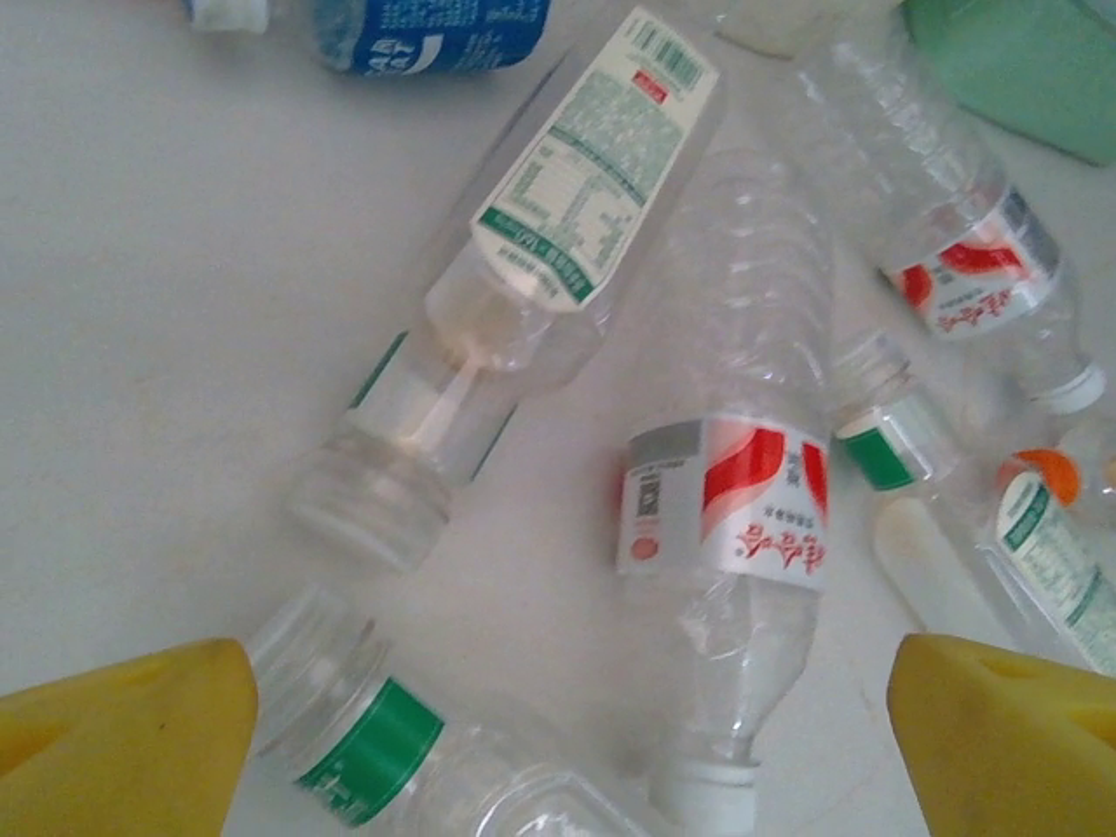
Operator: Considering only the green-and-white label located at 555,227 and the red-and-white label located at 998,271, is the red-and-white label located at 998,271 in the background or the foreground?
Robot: the background
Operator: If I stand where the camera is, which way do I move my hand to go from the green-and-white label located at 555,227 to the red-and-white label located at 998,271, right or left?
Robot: right
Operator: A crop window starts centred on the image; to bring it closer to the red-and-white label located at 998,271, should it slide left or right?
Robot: right
